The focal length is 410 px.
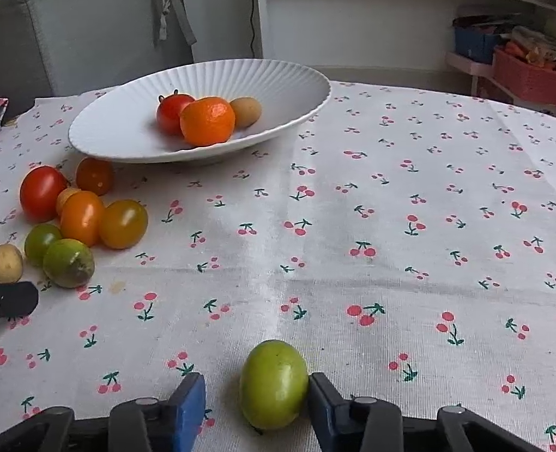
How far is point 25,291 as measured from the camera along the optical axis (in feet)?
0.592

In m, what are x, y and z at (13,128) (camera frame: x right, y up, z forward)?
(-0.345, 0.145, 0.449)

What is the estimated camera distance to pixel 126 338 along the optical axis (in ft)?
0.600

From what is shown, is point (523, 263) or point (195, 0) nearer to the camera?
point (523, 263)

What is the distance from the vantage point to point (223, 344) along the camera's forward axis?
178mm

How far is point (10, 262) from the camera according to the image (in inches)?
8.37

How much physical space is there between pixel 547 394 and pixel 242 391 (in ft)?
0.451

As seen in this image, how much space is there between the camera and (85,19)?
0.543 metres

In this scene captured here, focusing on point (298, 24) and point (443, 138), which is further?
point (298, 24)

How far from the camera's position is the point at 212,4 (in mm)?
1164

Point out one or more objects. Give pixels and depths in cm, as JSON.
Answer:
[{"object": "counter", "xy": [448, 248], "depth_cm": 22.2}, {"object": "lone green fruit", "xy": [274, 384], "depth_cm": 12.5}, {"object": "plate", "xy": [128, 133], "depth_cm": 32.4}]

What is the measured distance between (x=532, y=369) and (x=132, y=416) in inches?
6.74

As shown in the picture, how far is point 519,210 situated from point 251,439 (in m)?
0.232

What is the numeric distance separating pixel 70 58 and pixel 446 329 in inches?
23.40

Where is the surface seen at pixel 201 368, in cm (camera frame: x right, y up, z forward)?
(-3.3, -6.2, 16.7)

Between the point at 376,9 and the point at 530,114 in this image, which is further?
the point at 376,9

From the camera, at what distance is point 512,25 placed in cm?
101.9

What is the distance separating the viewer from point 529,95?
0.948 m
